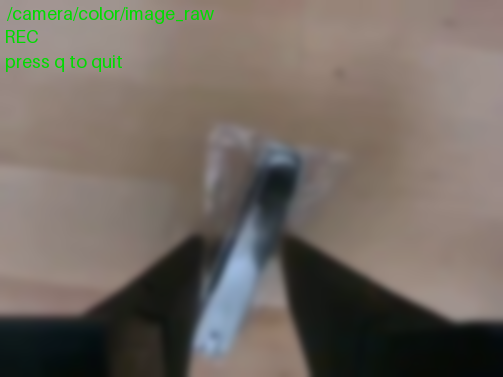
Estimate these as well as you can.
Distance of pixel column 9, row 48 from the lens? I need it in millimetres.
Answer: Estimated at 77 millimeters.
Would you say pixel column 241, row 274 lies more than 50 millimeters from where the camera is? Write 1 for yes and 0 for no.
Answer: 1
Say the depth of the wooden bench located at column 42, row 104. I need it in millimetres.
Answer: Maybe 84 millimeters.
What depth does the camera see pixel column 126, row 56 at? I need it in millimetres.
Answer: That's 81 millimeters.
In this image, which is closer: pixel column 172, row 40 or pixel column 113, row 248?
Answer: Pixel column 172, row 40, by the look of it.
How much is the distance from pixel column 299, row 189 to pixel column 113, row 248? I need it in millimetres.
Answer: Looks like 62 millimeters.
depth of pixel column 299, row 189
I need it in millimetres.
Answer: That's 101 millimeters.
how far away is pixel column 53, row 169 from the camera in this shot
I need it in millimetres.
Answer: The camera is 93 millimeters from pixel column 53, row 169.
